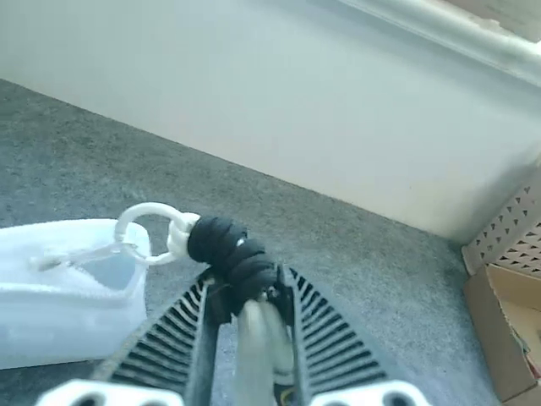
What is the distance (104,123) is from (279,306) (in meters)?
0.471

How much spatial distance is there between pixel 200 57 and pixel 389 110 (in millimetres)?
233

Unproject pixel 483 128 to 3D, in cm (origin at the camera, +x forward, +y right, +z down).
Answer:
(47.2, 24.9, -9.2)

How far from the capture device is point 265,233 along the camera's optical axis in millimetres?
443

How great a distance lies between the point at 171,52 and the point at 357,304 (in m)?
0.353

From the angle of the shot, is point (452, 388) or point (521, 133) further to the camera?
point (521, 133)

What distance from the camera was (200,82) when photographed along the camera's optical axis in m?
0.459

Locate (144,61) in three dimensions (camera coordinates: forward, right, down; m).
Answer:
(0.449, -0.161, -0.167)

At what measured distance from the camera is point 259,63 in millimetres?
442

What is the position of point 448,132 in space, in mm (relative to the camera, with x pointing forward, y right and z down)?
(479, 210, -89)

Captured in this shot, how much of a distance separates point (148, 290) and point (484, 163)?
437 millimetres

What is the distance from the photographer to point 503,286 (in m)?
0.495

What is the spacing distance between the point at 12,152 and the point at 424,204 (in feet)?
1.696

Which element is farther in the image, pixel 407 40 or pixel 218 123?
pixel 218 123

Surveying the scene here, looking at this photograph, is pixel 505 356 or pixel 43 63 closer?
pixel 505 356

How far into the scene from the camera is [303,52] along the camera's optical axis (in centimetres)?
43.2

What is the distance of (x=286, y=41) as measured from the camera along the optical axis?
425mm

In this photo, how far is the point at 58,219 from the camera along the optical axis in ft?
1.204

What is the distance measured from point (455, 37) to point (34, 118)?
49.1 centimetres

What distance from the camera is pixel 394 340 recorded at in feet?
1.275

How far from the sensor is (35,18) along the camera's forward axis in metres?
0.426
